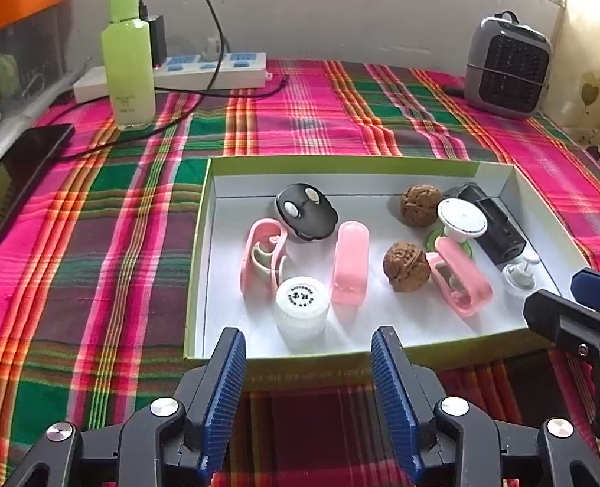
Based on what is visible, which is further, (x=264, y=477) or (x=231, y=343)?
(x=264, y=477)

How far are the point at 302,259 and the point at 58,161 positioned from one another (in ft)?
0.843

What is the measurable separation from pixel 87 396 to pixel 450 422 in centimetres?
16.6

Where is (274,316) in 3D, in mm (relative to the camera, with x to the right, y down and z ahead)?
(-13, 38, 184)

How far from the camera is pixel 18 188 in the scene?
0.241 m

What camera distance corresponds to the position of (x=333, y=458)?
141 mm

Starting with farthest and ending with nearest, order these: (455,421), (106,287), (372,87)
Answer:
(372,87) → (106,287) → (455,421)

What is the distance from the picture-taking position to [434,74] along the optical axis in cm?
50.9

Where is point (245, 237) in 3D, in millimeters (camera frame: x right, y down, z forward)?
(-35, -4, 230)

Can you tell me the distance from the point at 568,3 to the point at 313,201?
0.751 metres

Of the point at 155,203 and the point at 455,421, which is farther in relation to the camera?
the point at 155,203

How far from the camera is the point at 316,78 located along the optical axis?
0.445 metres

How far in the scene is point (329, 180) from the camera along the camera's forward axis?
0.254 metres

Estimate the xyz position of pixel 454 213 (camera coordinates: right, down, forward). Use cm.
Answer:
(9.6, -1.9, 21.1)

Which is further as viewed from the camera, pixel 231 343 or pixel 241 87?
pixel 241 87

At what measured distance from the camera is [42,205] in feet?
0.792

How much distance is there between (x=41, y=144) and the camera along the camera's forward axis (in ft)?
0.928

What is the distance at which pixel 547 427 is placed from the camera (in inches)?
2.37

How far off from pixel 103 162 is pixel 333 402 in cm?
27.2

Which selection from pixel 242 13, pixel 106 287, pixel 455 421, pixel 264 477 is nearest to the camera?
pixel 455 421

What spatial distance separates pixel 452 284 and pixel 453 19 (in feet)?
1.890

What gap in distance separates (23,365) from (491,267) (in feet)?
0.986

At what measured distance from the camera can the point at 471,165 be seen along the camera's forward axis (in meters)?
0.255
